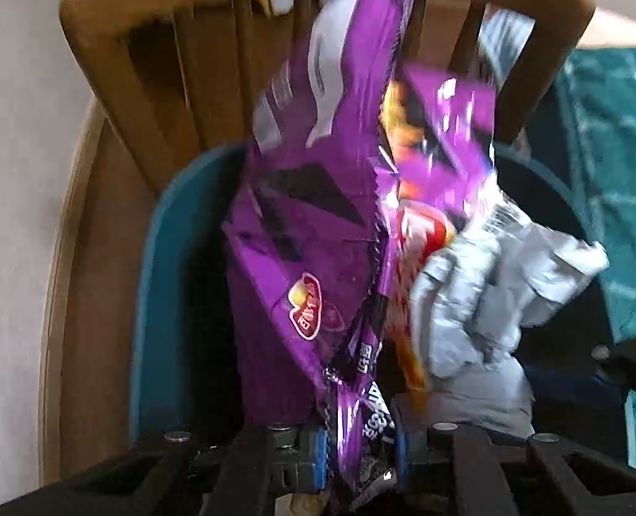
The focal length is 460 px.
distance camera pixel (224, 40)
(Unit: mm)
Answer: Close to 1251mm.
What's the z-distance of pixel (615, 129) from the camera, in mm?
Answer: About 437mm.
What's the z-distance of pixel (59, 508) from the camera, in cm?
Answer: I'd say 6.0cm.
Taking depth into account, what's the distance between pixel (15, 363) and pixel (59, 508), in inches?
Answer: Around 35.6in.
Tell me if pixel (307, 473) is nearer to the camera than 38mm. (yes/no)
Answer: no
